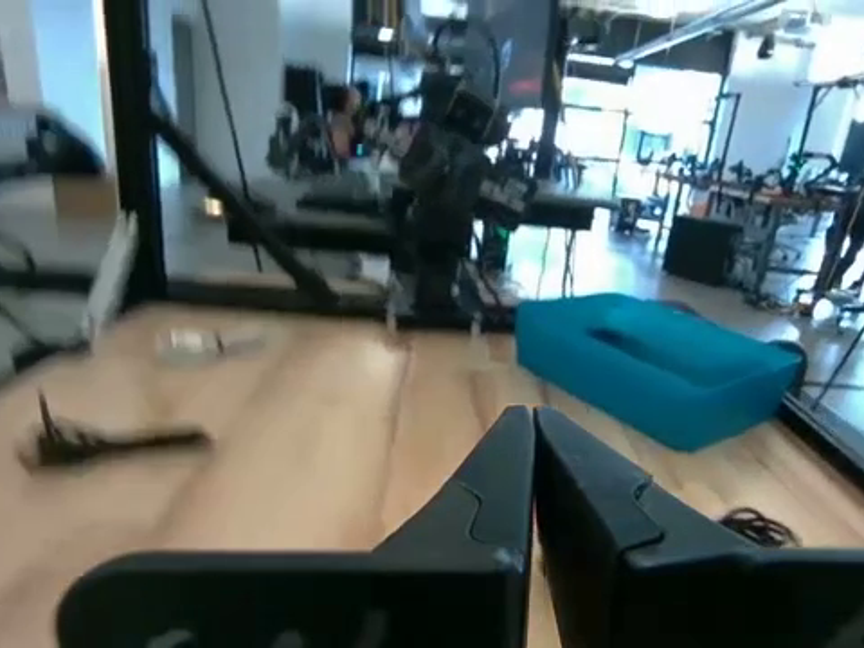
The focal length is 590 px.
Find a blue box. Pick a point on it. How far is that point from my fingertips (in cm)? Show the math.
Where the fingertips would meet: at (538, 426), depth ~ 10.9 cm
Blue box: at (711, 396), depth ~ 50.1 cm
Ahead = object depth - fingertip depth = 50.1 - 10.9 = 39.2 cm
Right of the fingertips ~ 18.7 cm
Down from the fingertips ~ 4.1 cm
Distance = sqrt(ahead**2 + right**2 + down**2) = sqrt(39.2**2 + 18.7**2 + 4.1**2) = 43.6 cm
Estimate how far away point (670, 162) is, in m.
4.626
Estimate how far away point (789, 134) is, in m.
4.381
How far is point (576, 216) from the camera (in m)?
1.130
